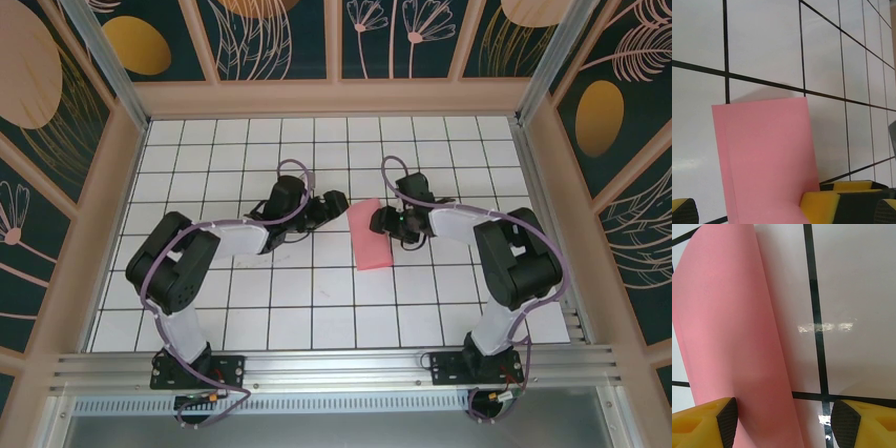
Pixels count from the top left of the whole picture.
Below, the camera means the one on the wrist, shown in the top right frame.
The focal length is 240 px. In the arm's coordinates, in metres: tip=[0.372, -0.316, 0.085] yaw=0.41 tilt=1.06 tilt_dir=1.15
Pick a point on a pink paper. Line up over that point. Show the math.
Pink paper: at (766, 158)
Going straight down, the gripper lands at: (684, 194)
Error right in the image ≈ 0.063 m
Error up in the image ≈ 0.022 m
Image right, in the arm's axes = (cos(yaw), sin(yaw)) = (cos(0.41), sin(0.41)) = (0.917, 0.399)
Image up, in the arm's axes = (-sin(yaw), cos(yaw)) = (-0.399, 0.917)
Move = error right · image right + error up · image up = 0.063 · (0.917, 0.399) + 0.022 · (-0.399, 0.917) = (0.049, 0.045) m
Goal = tip + move = (0.372, -0.316) + (0.049, 0.045) = (0.421, -0.271) m
Distance to move = √(0.049² + 0.045²) = 0.067 m
Lined up already (within 0.02 m)? 0.067 ≥ 0.02, so no
